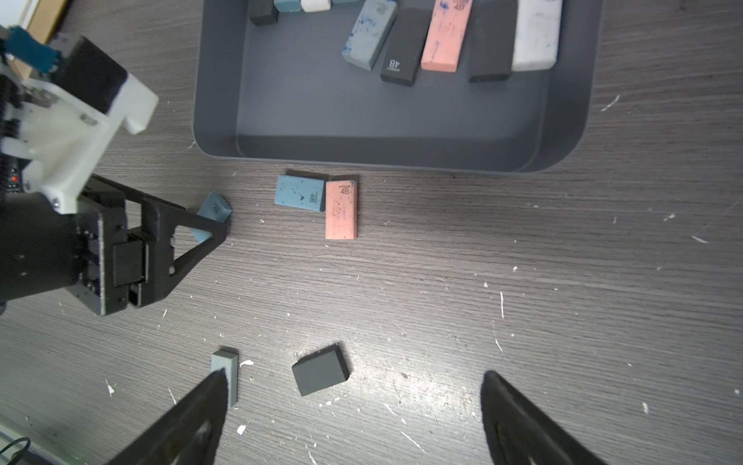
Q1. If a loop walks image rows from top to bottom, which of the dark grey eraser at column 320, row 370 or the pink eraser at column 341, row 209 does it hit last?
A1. The dark grey eraser

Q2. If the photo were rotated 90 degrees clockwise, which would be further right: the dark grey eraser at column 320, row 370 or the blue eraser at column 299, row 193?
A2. The blue eraser

